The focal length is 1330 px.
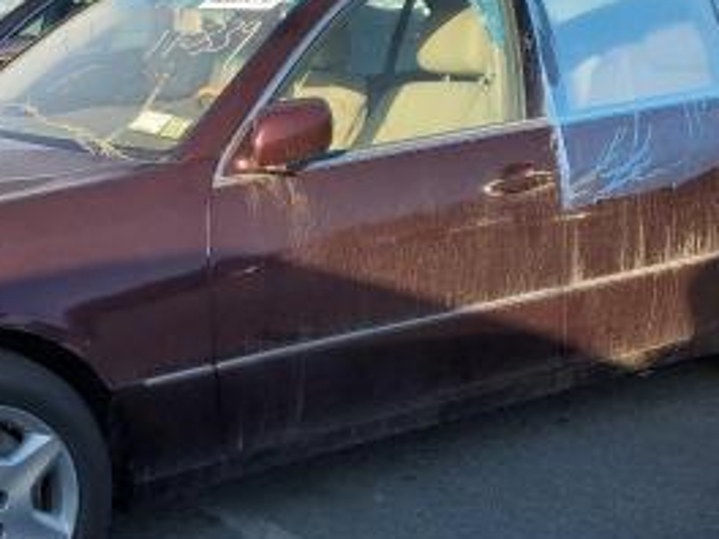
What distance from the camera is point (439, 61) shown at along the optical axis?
4218 mm

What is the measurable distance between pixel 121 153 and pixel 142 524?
1.09m

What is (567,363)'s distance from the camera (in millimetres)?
4241

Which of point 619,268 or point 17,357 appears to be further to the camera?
point 619,268

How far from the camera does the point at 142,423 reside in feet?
11.1

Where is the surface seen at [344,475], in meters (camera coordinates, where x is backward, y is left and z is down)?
(-4.19, 0.05, 0.65)

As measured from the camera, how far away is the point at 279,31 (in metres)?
3.81

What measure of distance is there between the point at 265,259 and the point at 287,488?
35.7 inches

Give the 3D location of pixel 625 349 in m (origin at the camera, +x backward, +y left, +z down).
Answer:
(-4.40, -0.85, 0.26)

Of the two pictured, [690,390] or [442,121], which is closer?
[442,121]

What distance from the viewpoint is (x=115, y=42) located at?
437 cm

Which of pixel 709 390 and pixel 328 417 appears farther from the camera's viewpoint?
pixel 709 390

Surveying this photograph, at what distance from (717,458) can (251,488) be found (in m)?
1.48

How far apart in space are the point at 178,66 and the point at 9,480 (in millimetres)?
1425

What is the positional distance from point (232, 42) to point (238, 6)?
0.74 ft

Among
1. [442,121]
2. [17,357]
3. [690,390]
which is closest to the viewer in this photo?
[17,357]

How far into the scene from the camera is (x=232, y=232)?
137 inches

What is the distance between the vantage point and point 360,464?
428 cm

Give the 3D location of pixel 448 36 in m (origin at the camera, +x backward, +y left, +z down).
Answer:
(-4.26, -0.28, -0.74)

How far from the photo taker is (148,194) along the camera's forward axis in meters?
3.41

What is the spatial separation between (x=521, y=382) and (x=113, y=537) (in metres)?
1.32

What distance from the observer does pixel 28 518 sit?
126 inches

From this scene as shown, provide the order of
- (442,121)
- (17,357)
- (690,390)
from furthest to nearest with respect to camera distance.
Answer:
(690,390) > (442,121) > (17,357)
